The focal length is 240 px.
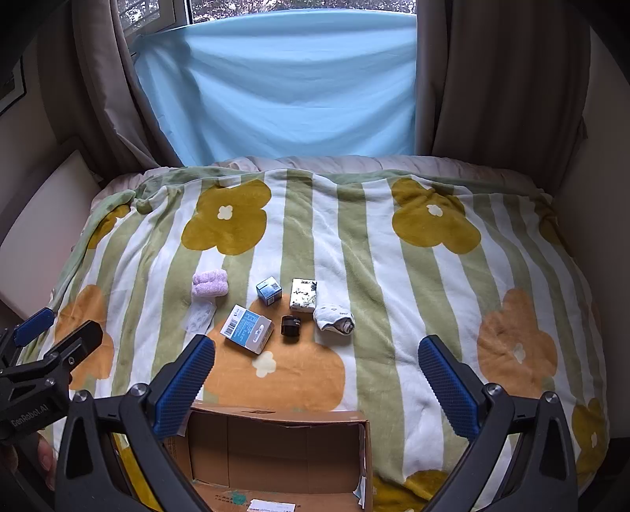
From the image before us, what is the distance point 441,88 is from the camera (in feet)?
1.70

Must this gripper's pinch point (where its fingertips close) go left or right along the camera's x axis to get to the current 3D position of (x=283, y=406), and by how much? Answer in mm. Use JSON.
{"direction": "left", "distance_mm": 47}

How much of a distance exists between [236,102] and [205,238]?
1.944 ft

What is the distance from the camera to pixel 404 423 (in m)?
0.30

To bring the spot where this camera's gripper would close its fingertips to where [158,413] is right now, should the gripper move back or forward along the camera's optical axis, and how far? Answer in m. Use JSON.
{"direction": "back", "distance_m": 0.069}

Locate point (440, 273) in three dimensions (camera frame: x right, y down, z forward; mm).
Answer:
(268, 7, 454)

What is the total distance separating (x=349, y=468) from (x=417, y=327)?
0.27m

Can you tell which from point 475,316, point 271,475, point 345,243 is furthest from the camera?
point 345,243

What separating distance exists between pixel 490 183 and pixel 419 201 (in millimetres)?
306

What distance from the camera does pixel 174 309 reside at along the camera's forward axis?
479 mm

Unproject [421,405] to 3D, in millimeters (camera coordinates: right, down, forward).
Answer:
(177, 218, 318)

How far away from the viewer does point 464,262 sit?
461 mm

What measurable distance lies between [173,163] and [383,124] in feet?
2.90

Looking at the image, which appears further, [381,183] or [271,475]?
[381,183]

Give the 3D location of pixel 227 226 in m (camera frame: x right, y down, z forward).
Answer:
(-0.212, -0.110, 0.584)

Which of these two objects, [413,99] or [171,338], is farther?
[413,99]

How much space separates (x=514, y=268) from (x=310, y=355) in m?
0.50

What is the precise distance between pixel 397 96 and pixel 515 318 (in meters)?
0.76

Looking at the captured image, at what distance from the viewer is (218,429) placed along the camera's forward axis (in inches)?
12.94

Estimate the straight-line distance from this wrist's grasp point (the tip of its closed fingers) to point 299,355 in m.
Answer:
0.29

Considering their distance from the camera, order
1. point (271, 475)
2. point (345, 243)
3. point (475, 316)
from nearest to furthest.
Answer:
point (271, 475)
point (475, 316)
point (345, 243)

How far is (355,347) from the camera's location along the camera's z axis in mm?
396

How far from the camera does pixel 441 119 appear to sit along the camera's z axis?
60.2 centimetres

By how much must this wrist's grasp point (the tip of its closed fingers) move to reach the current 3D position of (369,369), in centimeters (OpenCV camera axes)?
(9.4, 12.6, 24.0)

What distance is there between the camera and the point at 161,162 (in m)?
0.85

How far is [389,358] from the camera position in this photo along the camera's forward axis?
1.228 feet

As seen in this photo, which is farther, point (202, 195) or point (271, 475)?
point (202, 195)
